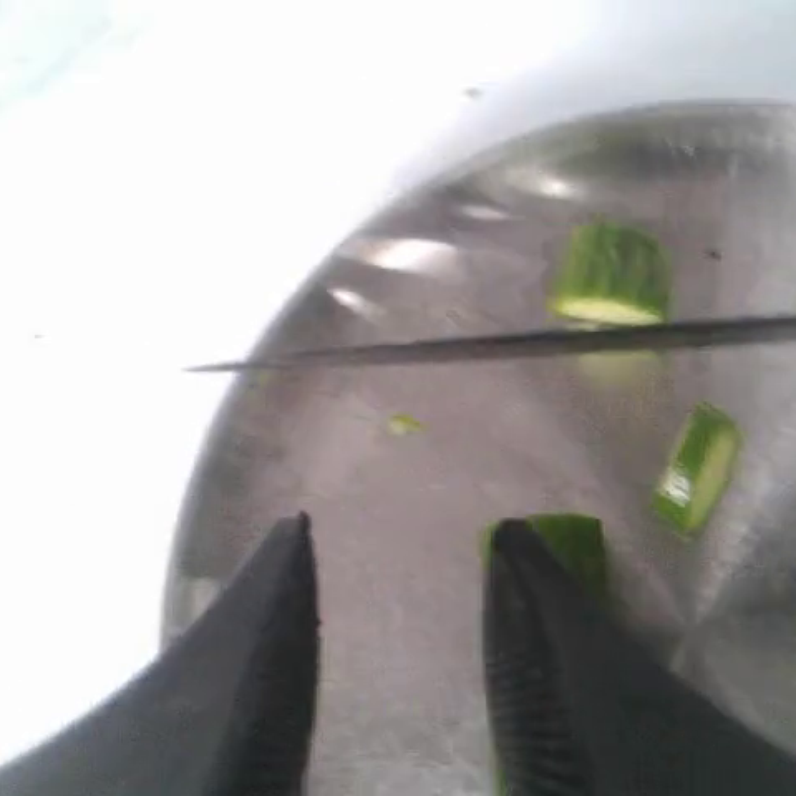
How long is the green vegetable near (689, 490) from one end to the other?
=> about 3.0 cm
